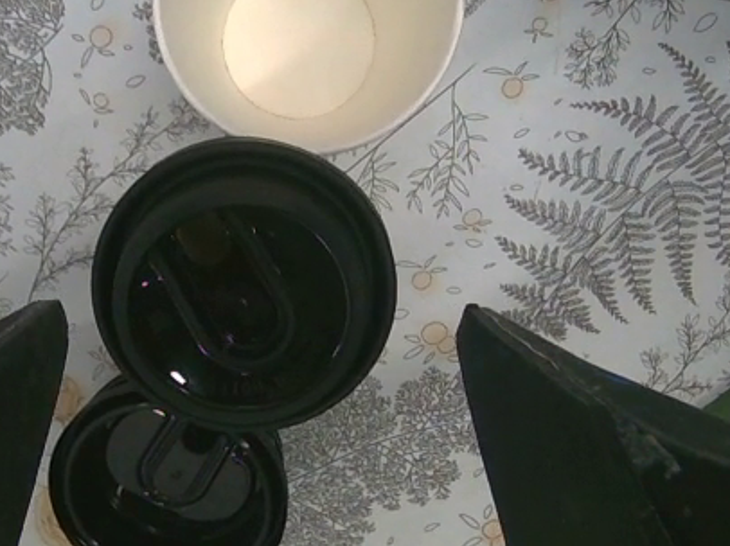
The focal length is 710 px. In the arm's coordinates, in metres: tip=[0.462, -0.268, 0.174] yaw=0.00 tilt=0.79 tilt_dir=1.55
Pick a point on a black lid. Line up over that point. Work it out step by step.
Black lid: pixel (243, 273)
Where the gripper would land: (259, 288)
Error right in the picture ≈ -0.005 m
Error up in the picture ≈ 0.003 m
Picture right, in the arm's axes = (cos(yaw), sin(yaw)) = (cos(0.00), sin(0.00)) = (1.000, 0.000)
Picture up, in the arm's axes = (-sin(yaw), cos(yaw)) = (0.000, 1.000)
Move = error right × picture right + error up × picture up = -0.005 × (1.000, 0.000) + 0.003 × (0.000, 1.000) = (-0.005, 0.003) m
New position = tip + move = (0.462, -0.268) + (-0.005, 0.003) = (0.457, -0.265) m
Distance to move = √((-0.005)² + 0.003²) = 0.006 m
Already lined up (within 0.02 m)? 0.006 < 0.02, so yes
